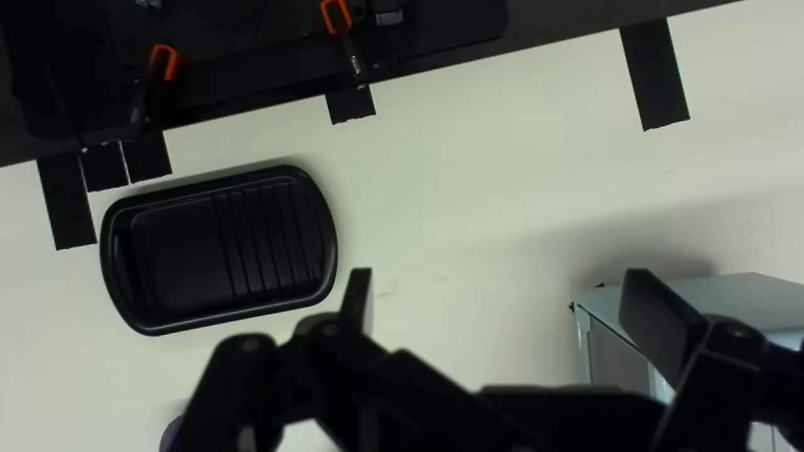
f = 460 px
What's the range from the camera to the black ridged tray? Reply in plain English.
It's 519 mm away.
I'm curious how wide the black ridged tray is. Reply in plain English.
Around 156 mm, I'd say.
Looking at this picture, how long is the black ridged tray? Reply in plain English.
Looks like 258 mm.
